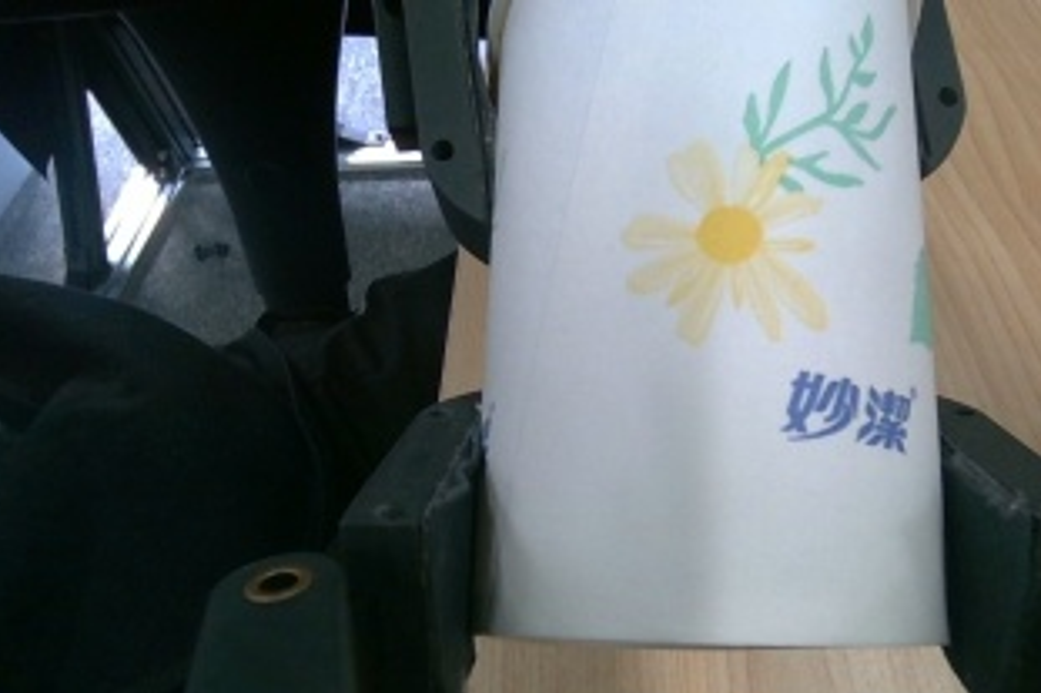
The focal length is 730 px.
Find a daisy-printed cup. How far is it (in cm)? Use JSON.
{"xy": [711, 396], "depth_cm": 7.2}
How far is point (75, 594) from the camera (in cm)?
23.4
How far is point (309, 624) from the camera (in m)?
0.060
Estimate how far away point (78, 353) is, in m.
0.294
